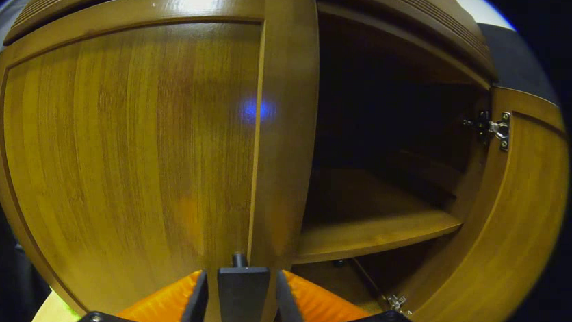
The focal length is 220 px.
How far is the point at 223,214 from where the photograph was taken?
130 millimetres

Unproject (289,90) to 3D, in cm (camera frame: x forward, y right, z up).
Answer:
(11.3, 0.3, 4.3)

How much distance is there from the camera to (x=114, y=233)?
113 millimetres

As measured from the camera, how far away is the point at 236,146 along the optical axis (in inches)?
4.72

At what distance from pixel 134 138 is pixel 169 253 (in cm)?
9.7

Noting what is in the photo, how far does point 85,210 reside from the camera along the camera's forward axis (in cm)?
10.2

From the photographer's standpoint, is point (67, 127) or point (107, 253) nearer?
point (67, 127)

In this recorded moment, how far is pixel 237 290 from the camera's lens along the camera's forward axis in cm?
11.0

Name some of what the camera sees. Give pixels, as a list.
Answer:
- shoe cabinet (394, 133)
- bare wooden shelf (373, 228)

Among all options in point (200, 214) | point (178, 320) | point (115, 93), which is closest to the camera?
point (178, 320)

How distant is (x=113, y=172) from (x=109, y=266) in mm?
105

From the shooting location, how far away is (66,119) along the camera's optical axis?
0.08 m

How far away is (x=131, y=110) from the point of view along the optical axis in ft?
0.32

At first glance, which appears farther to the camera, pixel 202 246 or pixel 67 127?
pixel 202 246

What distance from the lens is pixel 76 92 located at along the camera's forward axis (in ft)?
0.26

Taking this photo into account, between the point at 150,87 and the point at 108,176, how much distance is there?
0.07 m

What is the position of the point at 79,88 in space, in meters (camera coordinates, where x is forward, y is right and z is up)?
(0.080, -0.118, 0.054)

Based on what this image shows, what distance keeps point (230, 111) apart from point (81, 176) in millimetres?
111
